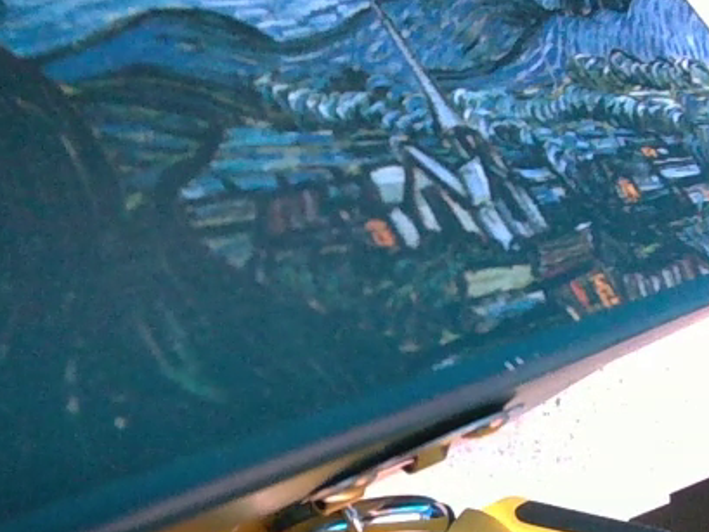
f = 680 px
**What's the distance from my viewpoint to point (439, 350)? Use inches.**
2 in

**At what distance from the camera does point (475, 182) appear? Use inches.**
3 in

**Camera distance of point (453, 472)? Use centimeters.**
25 cm

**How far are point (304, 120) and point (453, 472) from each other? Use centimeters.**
21 cm

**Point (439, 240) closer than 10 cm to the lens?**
yes

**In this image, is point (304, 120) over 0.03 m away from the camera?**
yes

